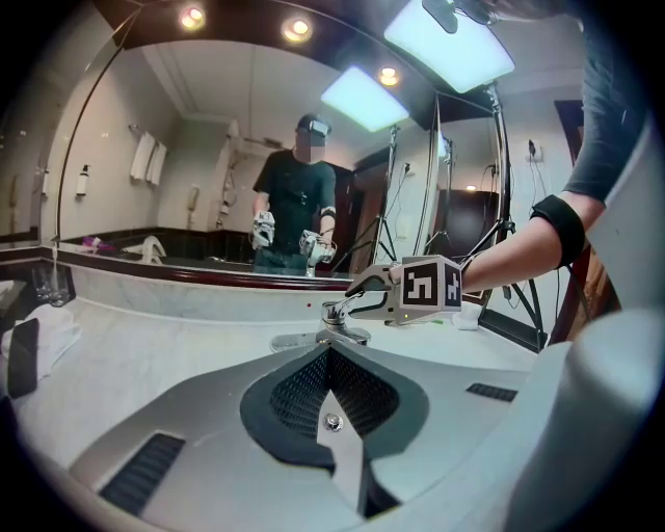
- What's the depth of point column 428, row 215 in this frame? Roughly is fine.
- 85cm.
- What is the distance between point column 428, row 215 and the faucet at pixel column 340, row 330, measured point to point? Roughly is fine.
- 91cm.
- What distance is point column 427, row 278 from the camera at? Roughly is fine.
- 17cm.
